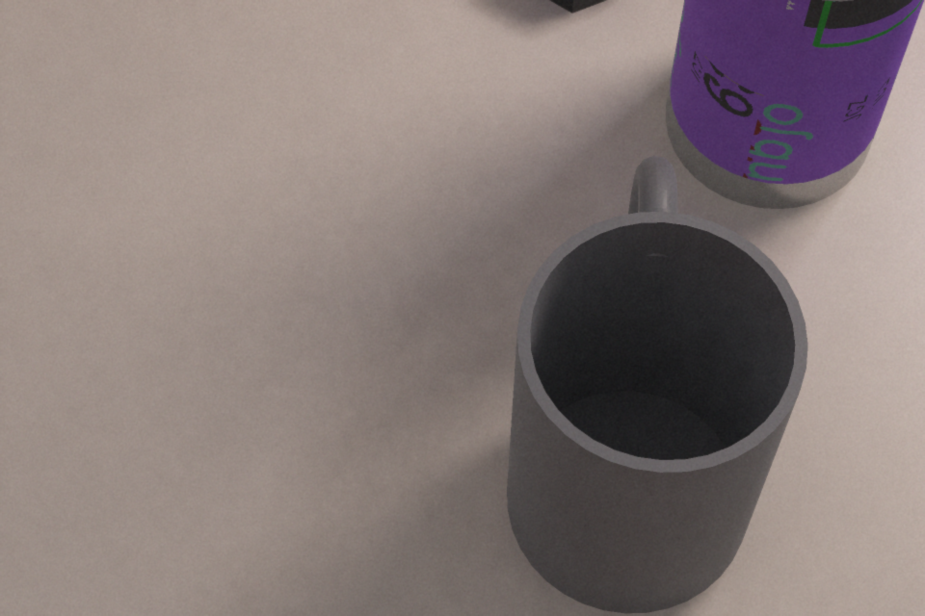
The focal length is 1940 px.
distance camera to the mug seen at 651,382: 55.1 centimeters
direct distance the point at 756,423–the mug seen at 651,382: 4.7 centimeters
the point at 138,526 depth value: 54.3 centimeters
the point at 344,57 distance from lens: 61.5 centimeters
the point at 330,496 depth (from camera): 54.7 centimeters
